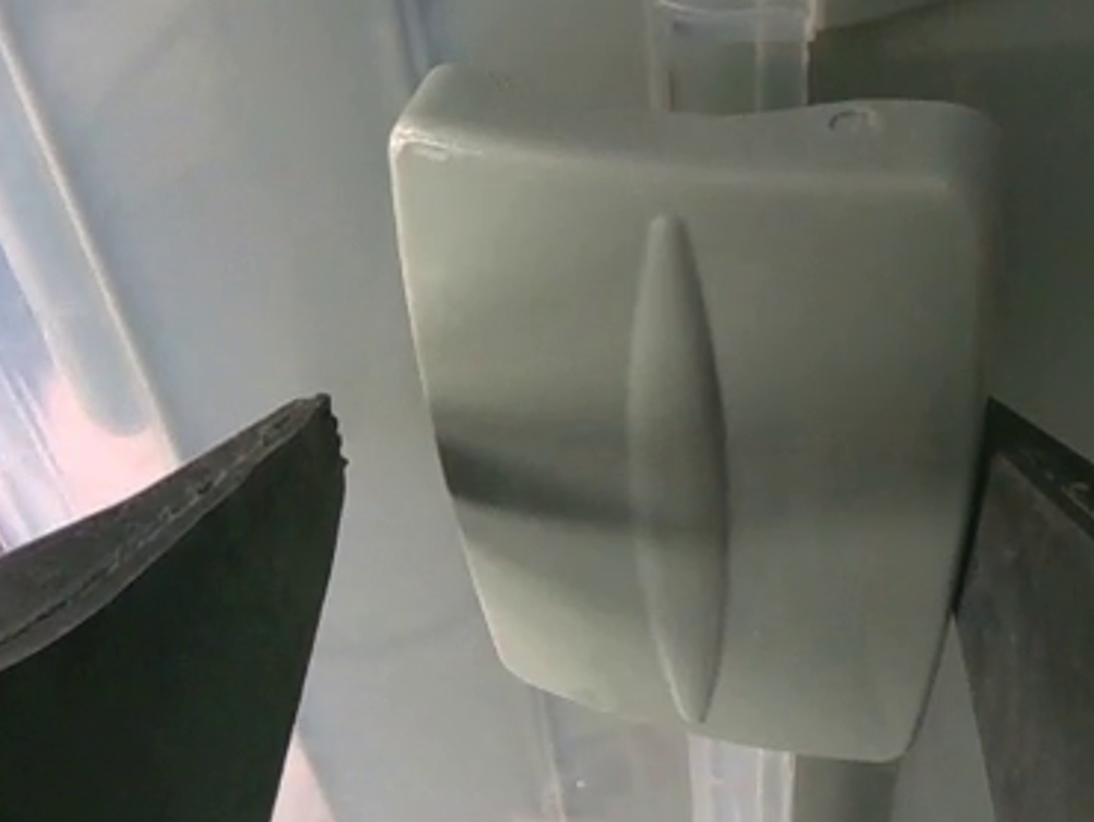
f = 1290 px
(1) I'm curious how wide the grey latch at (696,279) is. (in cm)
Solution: I'd say 5.9 cm.
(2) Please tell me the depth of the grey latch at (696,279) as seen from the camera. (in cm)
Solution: Approximately 12.9 cm.
